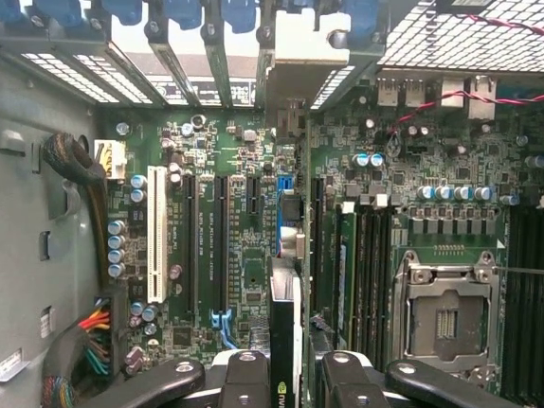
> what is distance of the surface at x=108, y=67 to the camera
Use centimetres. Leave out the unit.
16
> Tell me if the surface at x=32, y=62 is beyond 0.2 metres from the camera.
Nope.
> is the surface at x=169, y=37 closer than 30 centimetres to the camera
Yep.
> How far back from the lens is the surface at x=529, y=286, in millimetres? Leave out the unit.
260
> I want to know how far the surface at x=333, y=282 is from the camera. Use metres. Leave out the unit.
0.25
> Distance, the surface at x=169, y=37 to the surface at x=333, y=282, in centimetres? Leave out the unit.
18
